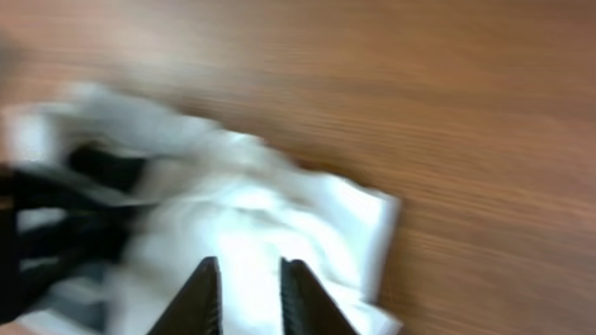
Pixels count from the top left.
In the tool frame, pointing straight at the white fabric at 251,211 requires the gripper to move down.
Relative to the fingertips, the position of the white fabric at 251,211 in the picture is higher.
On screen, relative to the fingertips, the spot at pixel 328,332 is lower.
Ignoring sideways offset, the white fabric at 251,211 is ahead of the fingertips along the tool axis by 12.2 cm.
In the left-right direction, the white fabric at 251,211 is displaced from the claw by 0.5 cm to the left.
